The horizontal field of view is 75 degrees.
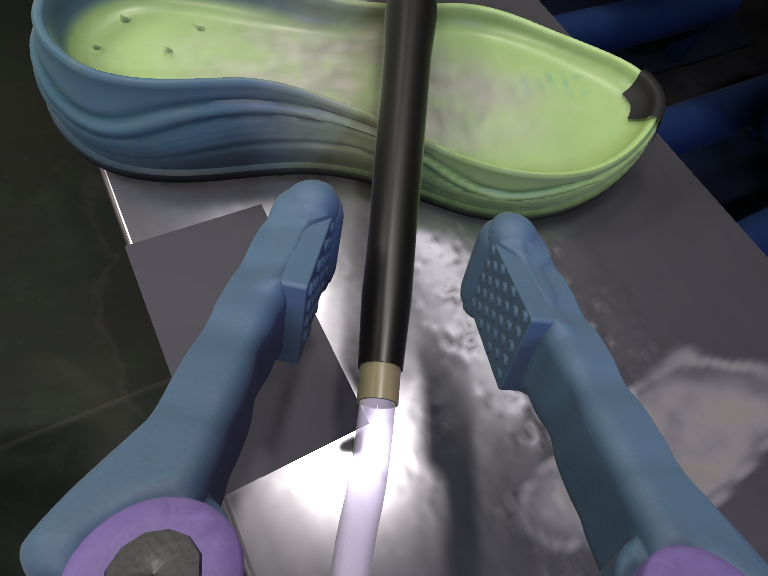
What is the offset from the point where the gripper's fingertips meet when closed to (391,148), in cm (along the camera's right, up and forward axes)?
(-0.3, 3.2, 2.1)

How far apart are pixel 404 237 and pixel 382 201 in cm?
1.4

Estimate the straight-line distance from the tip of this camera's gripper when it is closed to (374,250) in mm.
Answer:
10

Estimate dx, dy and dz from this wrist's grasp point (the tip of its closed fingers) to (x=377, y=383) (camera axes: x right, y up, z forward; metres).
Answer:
(-0.007, -0.034, -0.013)

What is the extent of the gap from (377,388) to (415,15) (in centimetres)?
14.0

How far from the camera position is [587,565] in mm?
152

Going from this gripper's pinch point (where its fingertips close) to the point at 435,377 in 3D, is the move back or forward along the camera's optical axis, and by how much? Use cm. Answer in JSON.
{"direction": "forward", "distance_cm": 3.6}

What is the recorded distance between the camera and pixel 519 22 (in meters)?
0.23

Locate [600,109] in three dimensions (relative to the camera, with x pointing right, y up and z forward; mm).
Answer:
(93, 77, 217)

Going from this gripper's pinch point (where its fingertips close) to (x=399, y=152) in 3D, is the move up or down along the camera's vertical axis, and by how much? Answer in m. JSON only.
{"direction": "up", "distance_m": 0.031}

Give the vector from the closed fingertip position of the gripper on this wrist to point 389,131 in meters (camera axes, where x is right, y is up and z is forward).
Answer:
(-0.004, 0.039, 0.024)

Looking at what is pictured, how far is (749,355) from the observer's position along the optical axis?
19.6 centimetres

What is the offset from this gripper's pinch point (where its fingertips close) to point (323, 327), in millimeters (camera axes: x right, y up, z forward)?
(-26, -24, 38)

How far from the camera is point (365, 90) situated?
20.0 cm

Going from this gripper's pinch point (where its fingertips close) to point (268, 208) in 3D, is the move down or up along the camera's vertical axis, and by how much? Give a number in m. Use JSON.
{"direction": "up", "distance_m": 0.019}

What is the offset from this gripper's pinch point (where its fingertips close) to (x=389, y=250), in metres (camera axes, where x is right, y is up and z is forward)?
(-0.004, 0.000, 0.003)

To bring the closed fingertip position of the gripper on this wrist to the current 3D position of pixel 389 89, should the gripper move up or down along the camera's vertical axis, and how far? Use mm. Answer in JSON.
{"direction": "up", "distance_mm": 56}

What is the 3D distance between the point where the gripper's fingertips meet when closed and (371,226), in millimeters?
16

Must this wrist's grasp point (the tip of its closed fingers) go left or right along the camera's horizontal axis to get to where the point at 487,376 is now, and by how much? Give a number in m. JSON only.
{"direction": "right", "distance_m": 0.030}
